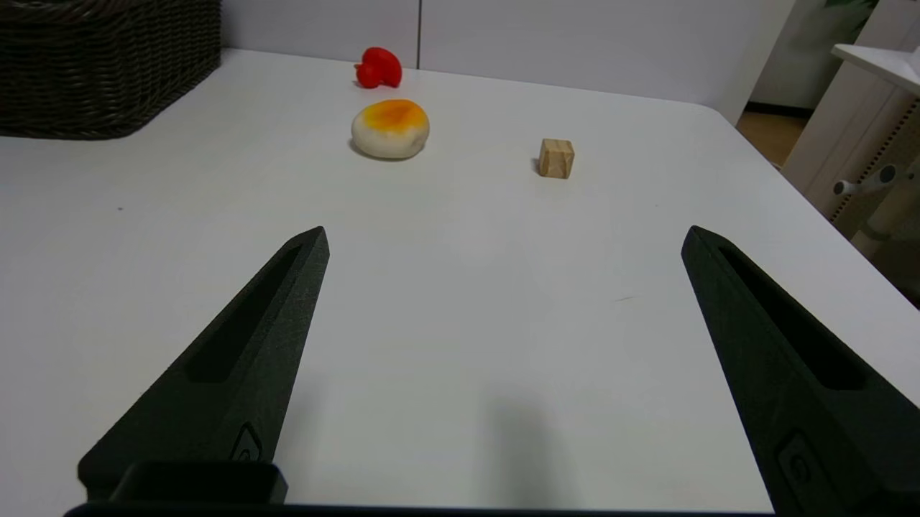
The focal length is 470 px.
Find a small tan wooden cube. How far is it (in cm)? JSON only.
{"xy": [557, 153], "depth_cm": 39.2}
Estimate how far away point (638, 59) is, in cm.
59.3
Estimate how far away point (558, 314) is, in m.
0.272
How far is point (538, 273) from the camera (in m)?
0.299
